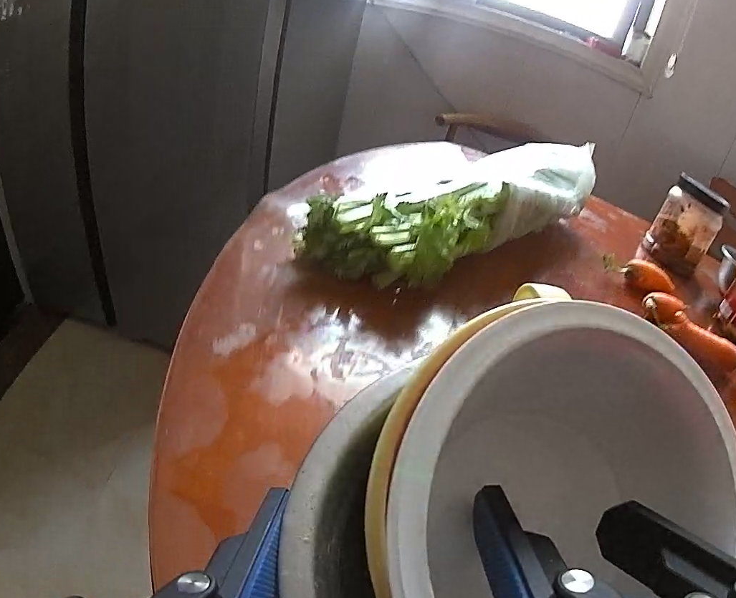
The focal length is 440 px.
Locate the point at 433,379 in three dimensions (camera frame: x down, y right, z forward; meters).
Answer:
(0.016, 0.013, 0.088)

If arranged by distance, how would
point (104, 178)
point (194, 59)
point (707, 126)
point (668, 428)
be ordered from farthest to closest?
point (707, 126), point (104, 178), point (194, 59), point (668, 428)

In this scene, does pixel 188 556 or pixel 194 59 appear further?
pixel 194 59

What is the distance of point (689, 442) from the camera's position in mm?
101

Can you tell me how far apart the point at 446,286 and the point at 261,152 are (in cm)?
63.5

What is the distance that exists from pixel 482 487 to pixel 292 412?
14.5 cm

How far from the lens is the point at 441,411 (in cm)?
8.6

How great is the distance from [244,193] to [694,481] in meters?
0.88

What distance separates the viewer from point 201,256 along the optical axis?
3.223 ft

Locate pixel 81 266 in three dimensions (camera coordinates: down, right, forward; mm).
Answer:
(-136, -831, 1089)

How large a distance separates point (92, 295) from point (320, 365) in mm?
1197

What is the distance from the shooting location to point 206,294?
0.30 metres

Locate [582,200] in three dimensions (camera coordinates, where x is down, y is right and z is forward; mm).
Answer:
(-134, 263, 495)

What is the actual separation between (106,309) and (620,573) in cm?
138.4

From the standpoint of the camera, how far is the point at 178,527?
0.17 meters

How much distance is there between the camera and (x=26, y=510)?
0.73 m

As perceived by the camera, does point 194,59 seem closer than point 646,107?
Yes

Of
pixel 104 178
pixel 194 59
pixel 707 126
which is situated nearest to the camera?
pixel 194 59

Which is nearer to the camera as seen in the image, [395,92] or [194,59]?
[194,59]

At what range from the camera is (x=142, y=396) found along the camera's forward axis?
1079 mm

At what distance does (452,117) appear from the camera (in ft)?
3.83

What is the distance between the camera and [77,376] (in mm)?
1082

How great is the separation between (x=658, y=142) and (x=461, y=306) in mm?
1315
